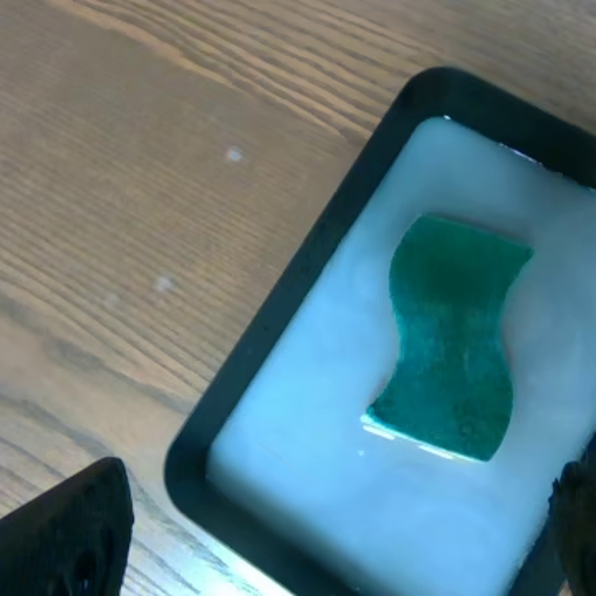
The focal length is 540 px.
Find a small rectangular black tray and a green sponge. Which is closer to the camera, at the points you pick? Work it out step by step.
Small rectangular black tray: at (446, 91), depth ≈ 29.6 cm
Green sponge: at (442, 404), depth ≈ 26.2 cm
Compare the depths: 26.2 < 29.6
Answer: green sponge
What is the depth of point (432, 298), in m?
0.274
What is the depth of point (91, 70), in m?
0.358
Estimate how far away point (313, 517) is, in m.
0.284
